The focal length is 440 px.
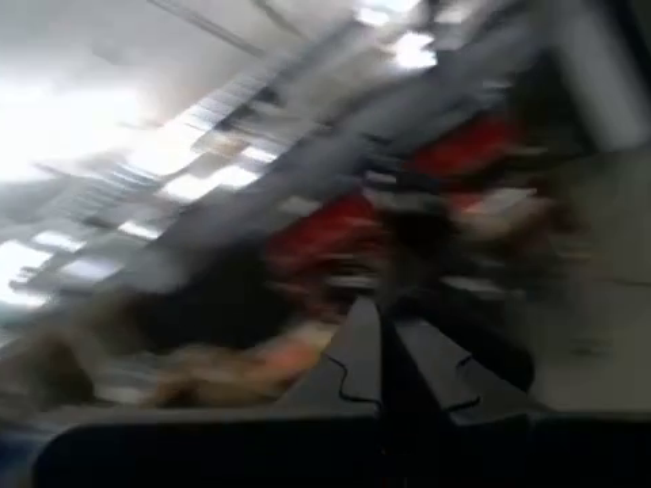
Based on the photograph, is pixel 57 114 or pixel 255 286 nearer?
pixel 57 114

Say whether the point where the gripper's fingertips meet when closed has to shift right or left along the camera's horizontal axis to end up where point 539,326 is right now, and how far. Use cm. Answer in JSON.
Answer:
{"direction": "right", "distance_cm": 154.2}

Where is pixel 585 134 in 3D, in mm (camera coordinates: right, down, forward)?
(1975, -831, 3190)

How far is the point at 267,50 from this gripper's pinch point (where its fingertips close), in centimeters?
316.1

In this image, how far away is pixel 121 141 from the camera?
3069 mm

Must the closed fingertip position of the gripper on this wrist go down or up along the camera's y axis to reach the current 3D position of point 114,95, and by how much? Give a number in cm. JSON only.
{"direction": "up", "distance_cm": 88.5}

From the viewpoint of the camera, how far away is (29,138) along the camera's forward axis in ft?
8.62

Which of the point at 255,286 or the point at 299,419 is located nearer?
the point at 299,419

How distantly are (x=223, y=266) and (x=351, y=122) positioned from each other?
1.58 metres

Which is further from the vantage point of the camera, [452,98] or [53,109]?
[452,98]

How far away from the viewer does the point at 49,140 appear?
2716 millimetres

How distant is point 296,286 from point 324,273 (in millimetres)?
256

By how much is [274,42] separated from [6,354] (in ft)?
11.11

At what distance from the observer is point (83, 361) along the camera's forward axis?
3.81 m

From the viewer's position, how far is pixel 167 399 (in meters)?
3.03

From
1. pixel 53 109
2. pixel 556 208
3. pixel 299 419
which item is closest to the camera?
pixel 299 419

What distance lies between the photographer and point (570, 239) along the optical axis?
124.15 inches

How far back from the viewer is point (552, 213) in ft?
10.49

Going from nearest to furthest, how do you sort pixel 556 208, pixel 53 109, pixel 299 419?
pixel 299 419 → pixel 53 109 → pixel 556 208

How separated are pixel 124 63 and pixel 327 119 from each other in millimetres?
1569

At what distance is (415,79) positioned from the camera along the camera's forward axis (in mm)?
3434

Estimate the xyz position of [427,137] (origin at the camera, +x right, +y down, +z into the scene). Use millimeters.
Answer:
(816, -842, 3432)

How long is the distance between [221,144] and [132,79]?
0.95m

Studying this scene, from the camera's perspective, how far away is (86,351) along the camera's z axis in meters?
3.81

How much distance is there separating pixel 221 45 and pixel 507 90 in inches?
83.92

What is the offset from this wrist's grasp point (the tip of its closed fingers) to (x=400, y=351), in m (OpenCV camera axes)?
(-0.003, 0.001, -0.026)

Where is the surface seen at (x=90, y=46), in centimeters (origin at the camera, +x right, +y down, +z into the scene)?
(-116.4, -98.1, 225.8)
